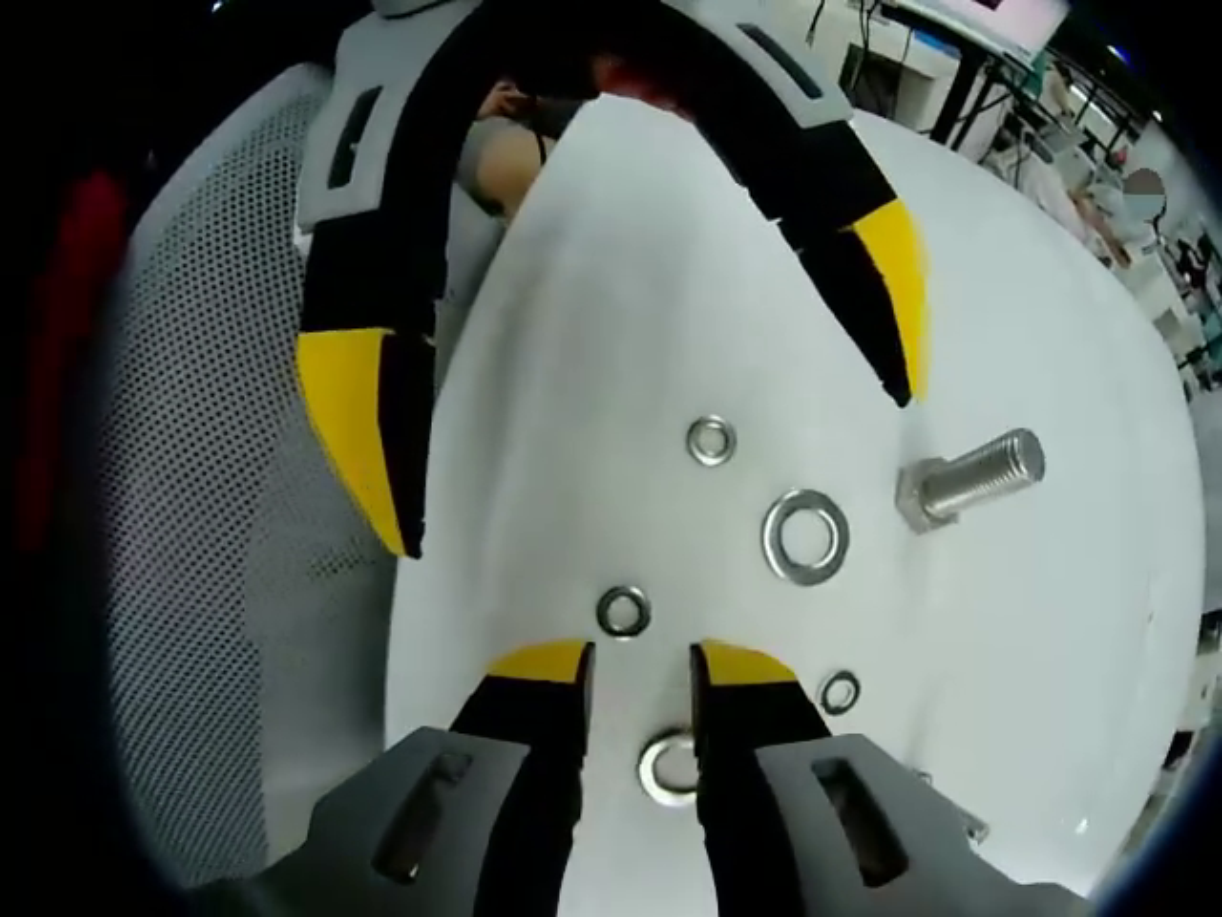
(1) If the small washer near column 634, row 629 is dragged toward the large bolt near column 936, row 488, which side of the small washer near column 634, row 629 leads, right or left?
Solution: right
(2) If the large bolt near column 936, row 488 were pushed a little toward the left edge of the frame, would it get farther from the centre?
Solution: no
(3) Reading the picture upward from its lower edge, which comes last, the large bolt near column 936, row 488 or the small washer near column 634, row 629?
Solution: the large bolt
